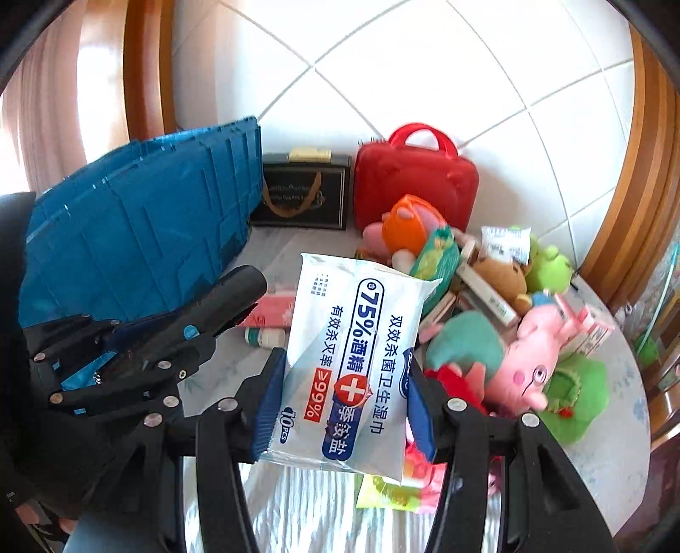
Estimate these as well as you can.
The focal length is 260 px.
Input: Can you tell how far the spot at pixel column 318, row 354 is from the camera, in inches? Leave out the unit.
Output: 4.3
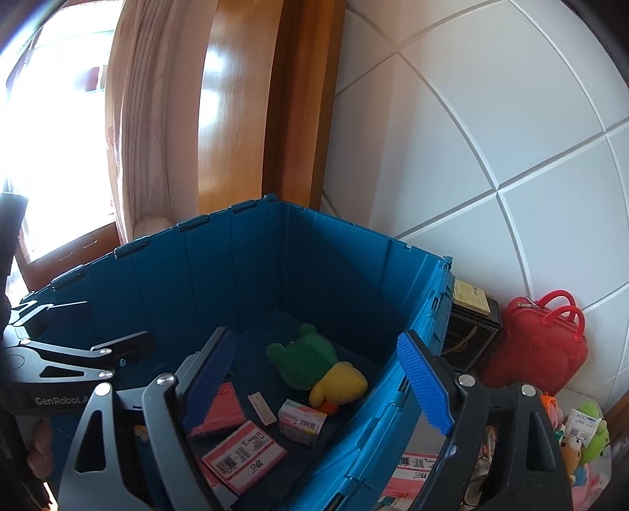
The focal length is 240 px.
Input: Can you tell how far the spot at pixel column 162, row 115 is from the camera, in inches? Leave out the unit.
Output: 35.3
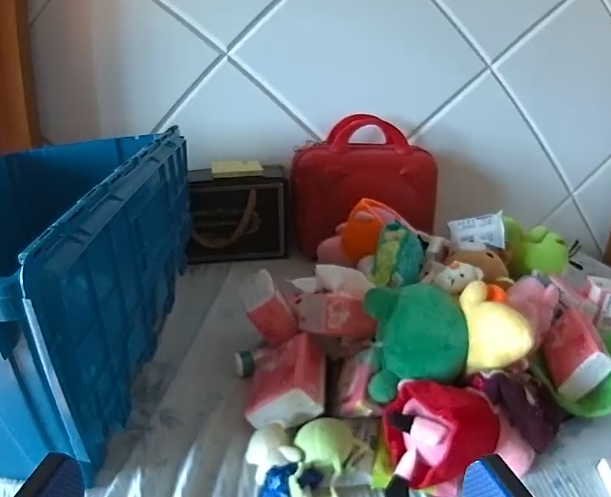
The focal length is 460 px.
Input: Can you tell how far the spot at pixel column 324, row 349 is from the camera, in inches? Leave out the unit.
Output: 24.9
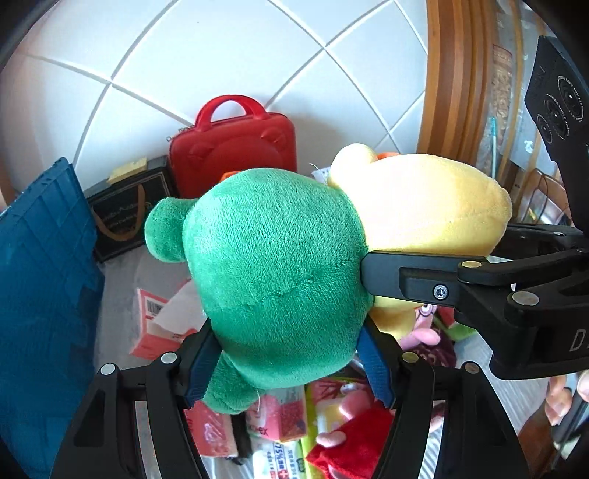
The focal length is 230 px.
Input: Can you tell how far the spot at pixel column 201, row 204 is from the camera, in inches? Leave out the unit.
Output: 3.7
